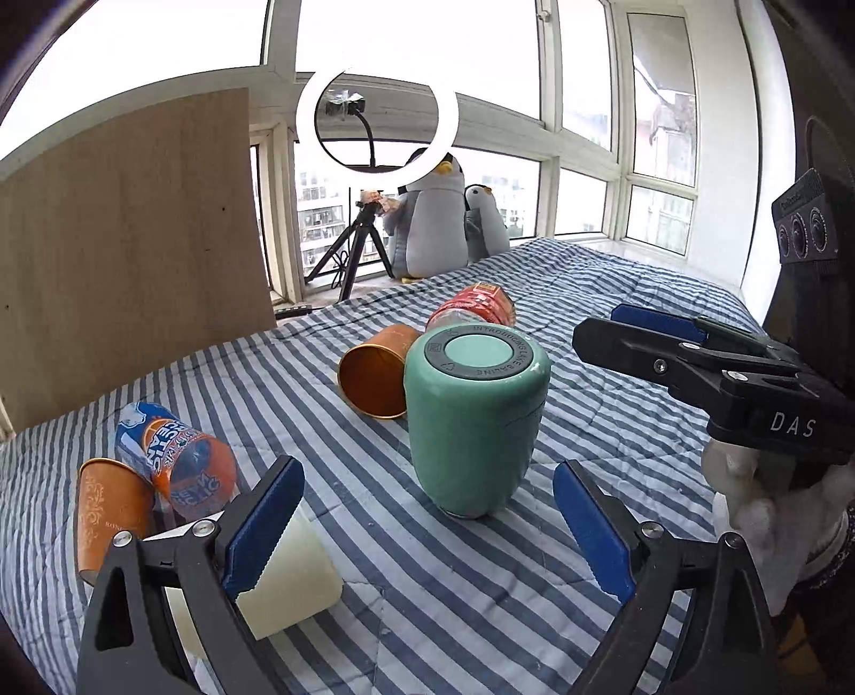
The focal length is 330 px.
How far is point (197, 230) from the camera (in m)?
0.359
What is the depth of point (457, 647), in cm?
13.2
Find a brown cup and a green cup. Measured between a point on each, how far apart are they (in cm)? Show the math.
Brown cup: at (369, 368), depth ≈ 31.4 cm
Green cup: at (476, 382), depth ≈ 14.6 cm
Difference across the image ≈ 7.9 cm
Depth difference = 31.4 - 14.6 = 16.8 cm
Straight-line distance = sqrt(difference across the image^2 + depth difference^2) = sqrt(7.9^2 + 16.8^2) = 18.6 cm
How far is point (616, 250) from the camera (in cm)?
132.3
